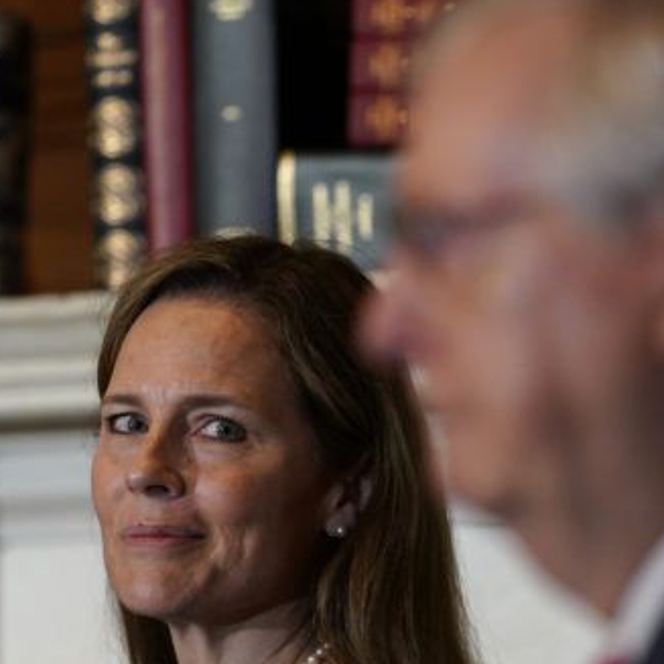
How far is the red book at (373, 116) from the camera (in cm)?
518.7
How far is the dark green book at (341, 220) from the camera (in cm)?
513.7
